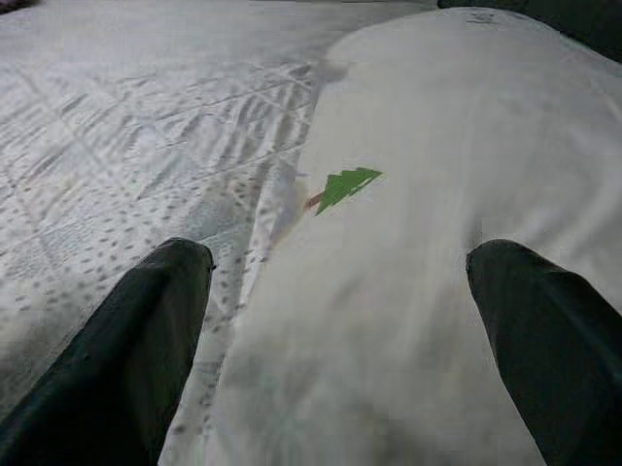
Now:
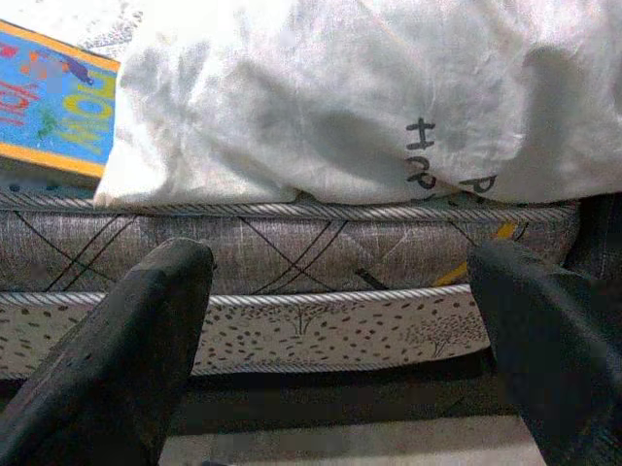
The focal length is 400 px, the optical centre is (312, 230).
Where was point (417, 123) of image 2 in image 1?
out of view
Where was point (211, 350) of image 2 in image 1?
out of view
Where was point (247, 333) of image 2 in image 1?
out of view
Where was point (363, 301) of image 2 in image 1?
out of view
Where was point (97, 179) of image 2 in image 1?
out of view
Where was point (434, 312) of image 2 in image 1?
out of view
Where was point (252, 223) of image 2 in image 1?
out of view
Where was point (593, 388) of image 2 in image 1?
on the gripper
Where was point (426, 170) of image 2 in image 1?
out of view
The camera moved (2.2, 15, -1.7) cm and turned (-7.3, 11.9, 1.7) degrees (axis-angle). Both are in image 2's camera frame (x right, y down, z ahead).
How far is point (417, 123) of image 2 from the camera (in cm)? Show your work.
Match in image 1: out of view, so can't triangulate
Depth by eye: about 22.5 cm
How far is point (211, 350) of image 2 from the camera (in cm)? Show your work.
Match in image 1: out of view, so can't triangulate
Depth by eye: about 35.2 cm
